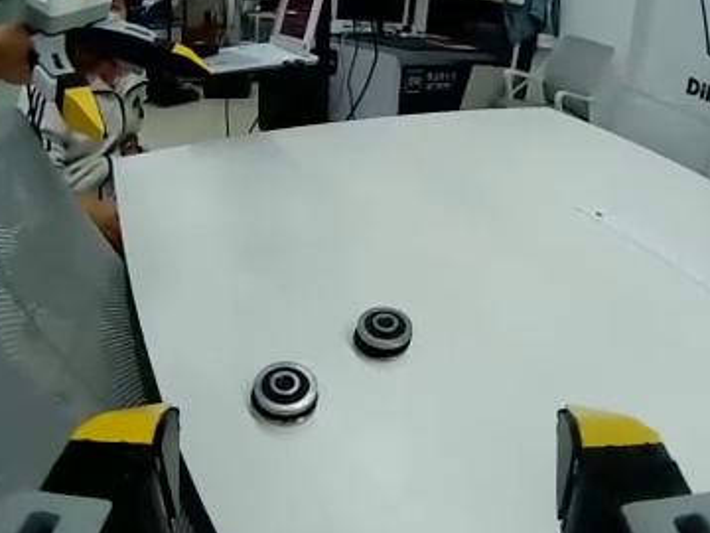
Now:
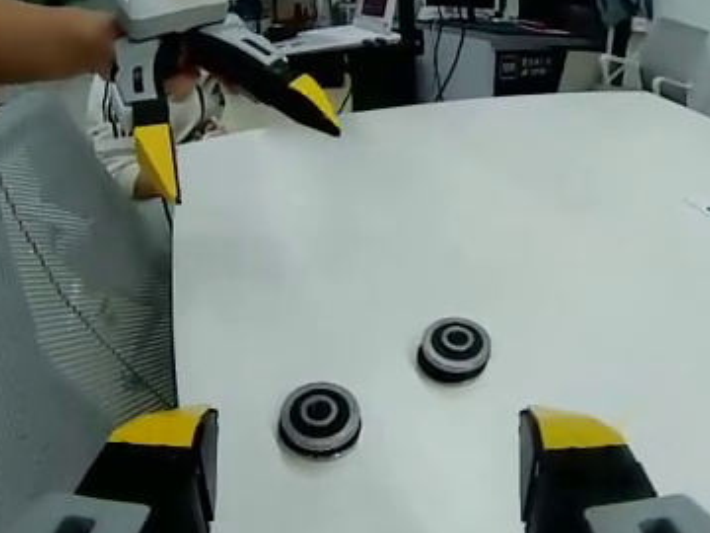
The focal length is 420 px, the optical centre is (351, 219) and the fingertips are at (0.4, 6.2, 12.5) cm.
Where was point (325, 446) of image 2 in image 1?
[292, 411]
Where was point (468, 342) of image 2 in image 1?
[394, 325]
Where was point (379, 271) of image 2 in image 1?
[312, 270]
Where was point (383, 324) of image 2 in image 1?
[320, 312]
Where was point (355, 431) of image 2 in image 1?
[314, 399]
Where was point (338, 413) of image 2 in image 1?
[300, 385]
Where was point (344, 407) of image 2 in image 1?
[304, 380]
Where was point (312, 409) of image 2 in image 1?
[280, 382]
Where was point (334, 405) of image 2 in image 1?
[296, 379]
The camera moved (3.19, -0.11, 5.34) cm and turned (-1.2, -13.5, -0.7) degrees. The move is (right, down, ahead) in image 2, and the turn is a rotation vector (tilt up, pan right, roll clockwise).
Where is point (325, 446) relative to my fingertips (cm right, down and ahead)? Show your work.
Match in image 1: (292, 411)
Lens distortion: large, but it has little effect on this depth
Corrected for the turn = (292, 411) rotated by (1.2, 13.5, 0.7) degrees = (389, 399)
Disparity in x = 389 − 325 = 64 px
Pixels from centre = 389 − 351 = 38 px
Depth = (focal length × move right − pixels from centre × move ahead) ÷ disparity = (420 × 3.19 − 38 × 5.34) ÷ 64 = (1339.8 − 202.92) ÷ 64 = 1136.88 ÷ 64 = 17.8 cm
Right of the camera ≈ -1.2 cm
Down from the camera ≈ 10.7 cm
Offset = (right, down, depth) − fingertips = (-1.2, 10.7, 17.8) − (0.4, 6.2, 12.5) = (-1.6, 4.5, 5.3) cm
Is that point where the fingertips would close? no
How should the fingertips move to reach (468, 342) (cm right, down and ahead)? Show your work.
Match in image 1: (394, 325)
Lens distortion: too large to triangulate
Depth ≈ 23.5 cm
Right of the camera ≈ 6.9 cm
Down from the camera ≈ 7.3 cm
Offset = (right, down, depth) − fingertips = (6.9, 7.3, 23.5) − (0.4, 6.2, 12.5) = (6.5, 1.1, 11.0) cm
Is that point where the fingertips would close? no
